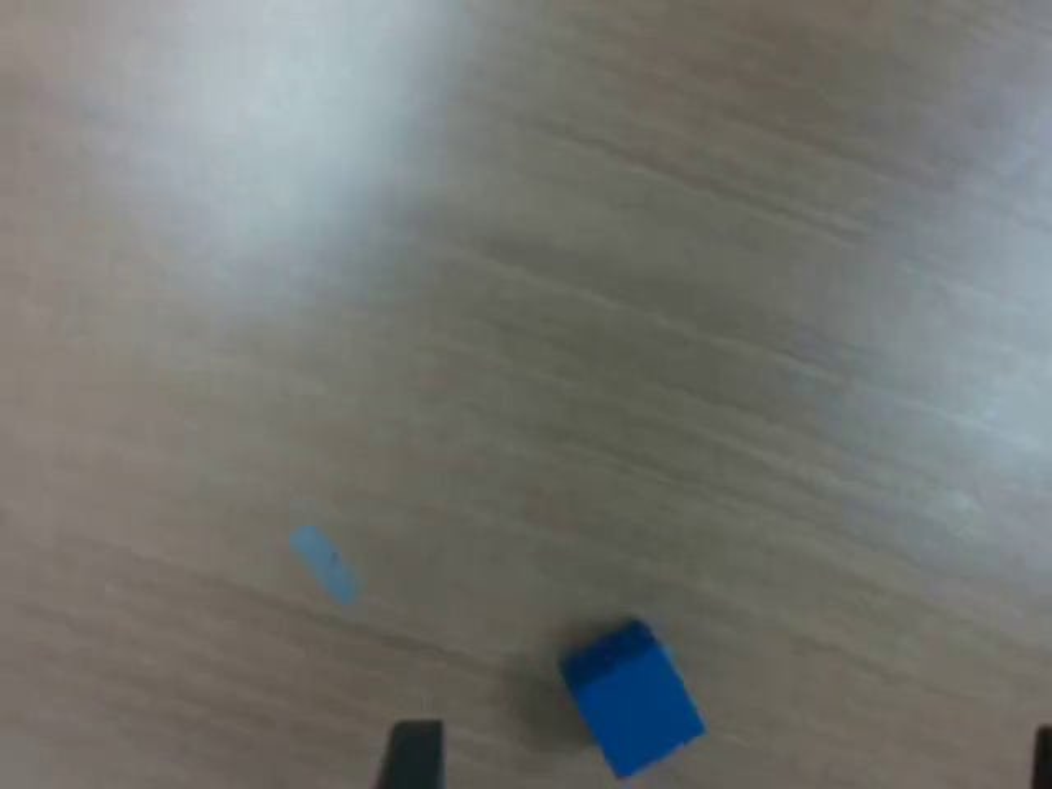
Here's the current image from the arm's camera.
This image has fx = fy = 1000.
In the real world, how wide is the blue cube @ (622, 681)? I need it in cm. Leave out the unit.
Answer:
2.5
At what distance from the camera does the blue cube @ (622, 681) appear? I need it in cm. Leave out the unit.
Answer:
24.7
